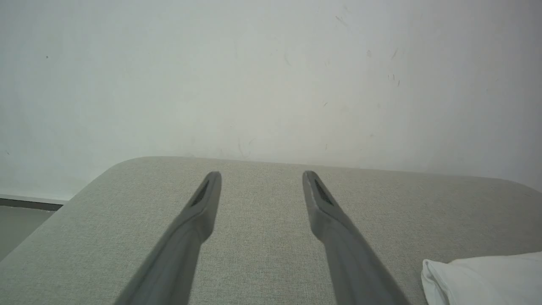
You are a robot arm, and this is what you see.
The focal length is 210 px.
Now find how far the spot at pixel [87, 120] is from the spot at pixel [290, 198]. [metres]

~0.668 metres.

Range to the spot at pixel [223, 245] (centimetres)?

~27.6 centimetres.

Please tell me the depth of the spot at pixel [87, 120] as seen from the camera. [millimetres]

~617 millimetres.

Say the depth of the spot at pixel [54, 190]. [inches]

~30.0 inches.

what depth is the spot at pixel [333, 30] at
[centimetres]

~47.6 centimetres.

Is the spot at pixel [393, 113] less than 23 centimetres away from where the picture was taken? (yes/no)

No.

